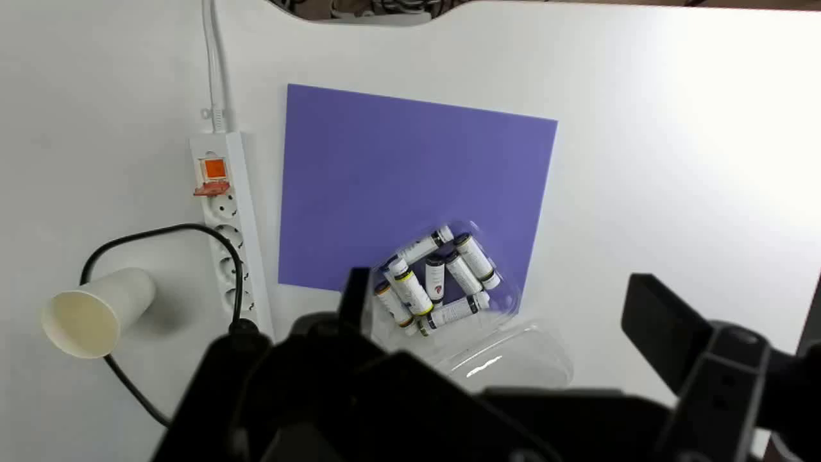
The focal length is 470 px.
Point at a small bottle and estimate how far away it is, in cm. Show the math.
Pixel: (469, 283)
Edge pixels: (448, 254), (476, 292)
Apparent size = sqrt((476 - 448)^2 + (292 - 254)^2) = 47 px
Actual size ≈ 6.0 cm
Distance = focal length * actual size / apparent size = 470 * 6.0 / 47 = 60.0 cm
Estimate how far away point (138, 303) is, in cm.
59.0
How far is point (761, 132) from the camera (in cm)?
56.3
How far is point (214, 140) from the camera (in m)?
0.537
